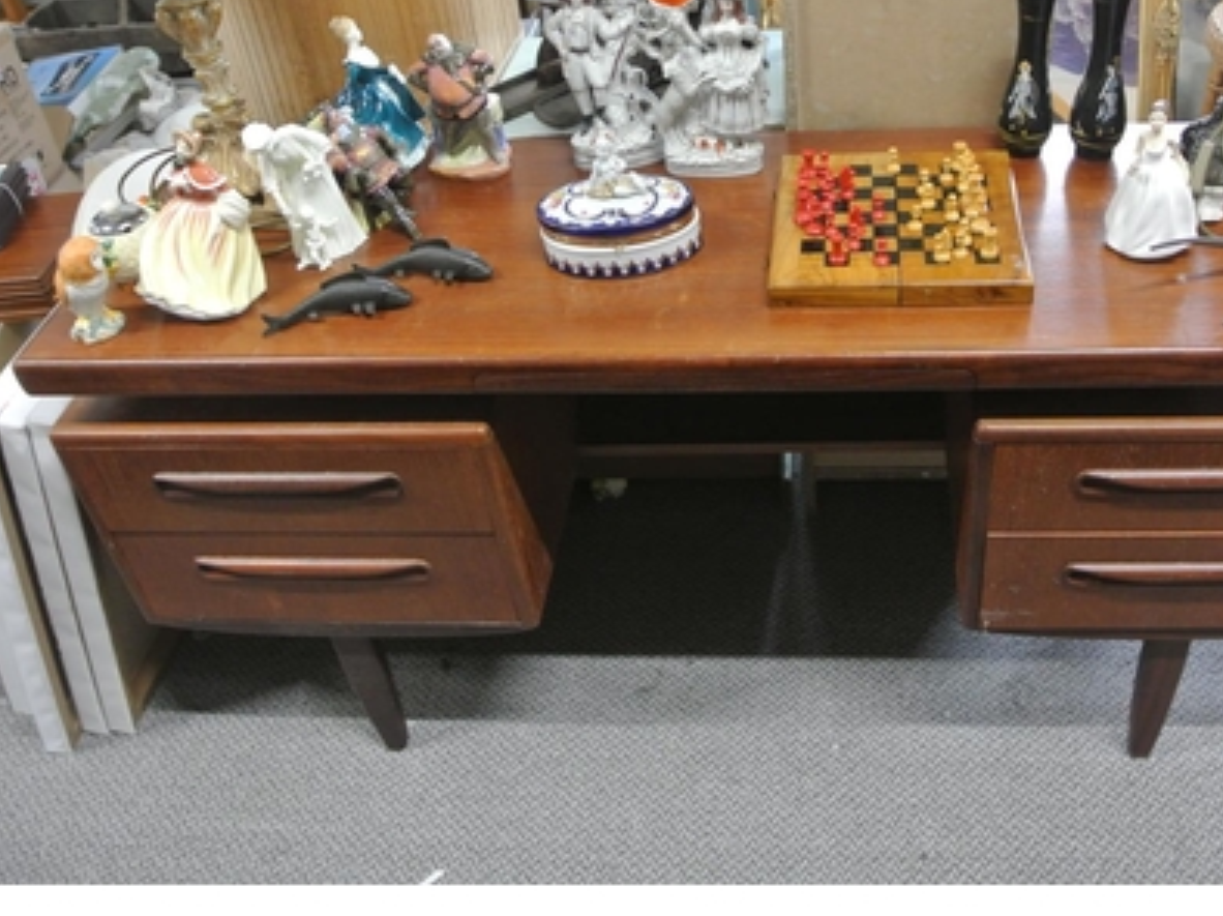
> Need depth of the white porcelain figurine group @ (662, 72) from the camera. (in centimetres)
198
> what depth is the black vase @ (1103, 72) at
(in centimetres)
191
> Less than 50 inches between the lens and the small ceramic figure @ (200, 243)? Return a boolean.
false
